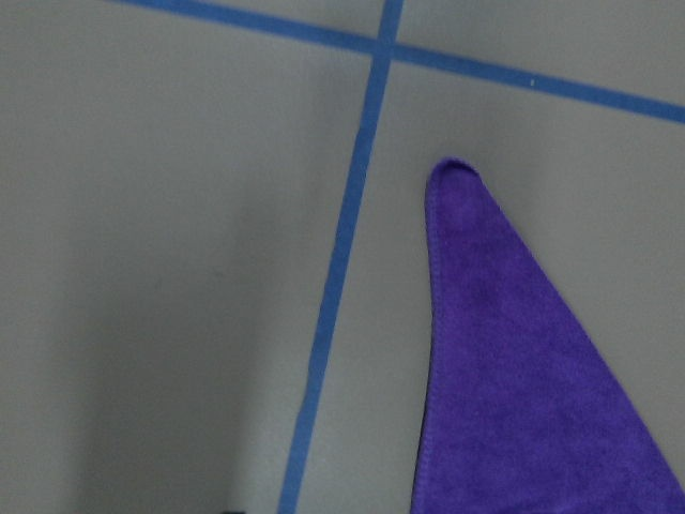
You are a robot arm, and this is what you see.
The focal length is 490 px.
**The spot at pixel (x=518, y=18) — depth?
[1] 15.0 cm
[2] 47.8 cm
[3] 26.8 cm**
3

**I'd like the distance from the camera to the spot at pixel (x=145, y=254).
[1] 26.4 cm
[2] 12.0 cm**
1

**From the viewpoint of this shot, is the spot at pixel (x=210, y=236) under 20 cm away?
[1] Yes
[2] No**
2

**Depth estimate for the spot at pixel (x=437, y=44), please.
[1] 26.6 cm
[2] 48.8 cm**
1

